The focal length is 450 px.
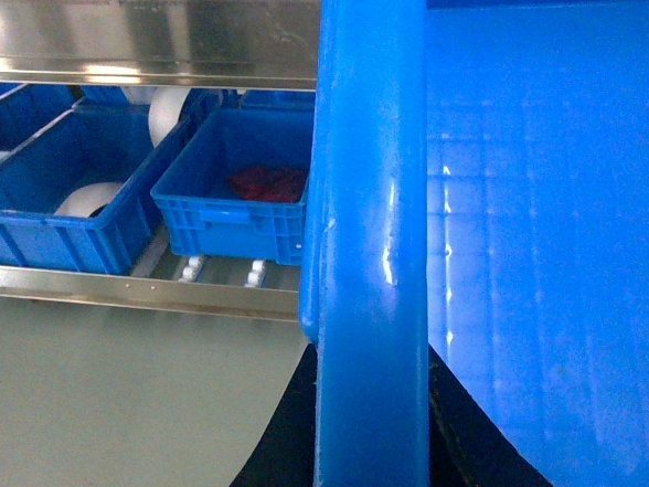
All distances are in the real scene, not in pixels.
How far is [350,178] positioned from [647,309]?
0.211 metres

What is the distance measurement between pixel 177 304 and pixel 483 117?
2.618 feet

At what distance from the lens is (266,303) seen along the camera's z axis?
0.896m

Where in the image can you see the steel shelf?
[141,38]

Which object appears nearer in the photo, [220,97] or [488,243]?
[488,243]

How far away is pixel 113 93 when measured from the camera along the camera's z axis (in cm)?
118.7

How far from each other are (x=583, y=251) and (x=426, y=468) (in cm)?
19.9

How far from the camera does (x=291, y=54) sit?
1.545 feet

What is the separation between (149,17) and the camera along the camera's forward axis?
1.570 ft

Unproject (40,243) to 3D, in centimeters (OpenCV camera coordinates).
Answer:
(-56.2, 0.0, 87.7)

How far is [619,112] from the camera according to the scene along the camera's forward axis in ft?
0.789

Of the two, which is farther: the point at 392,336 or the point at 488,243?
the point at 488,243

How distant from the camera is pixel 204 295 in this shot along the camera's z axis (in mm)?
905

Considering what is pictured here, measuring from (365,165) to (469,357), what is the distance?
0.165 metres

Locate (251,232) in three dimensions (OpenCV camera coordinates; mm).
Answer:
(-149, -23, 904)

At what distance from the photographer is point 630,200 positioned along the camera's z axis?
0.746ft

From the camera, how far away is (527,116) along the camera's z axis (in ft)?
0.797
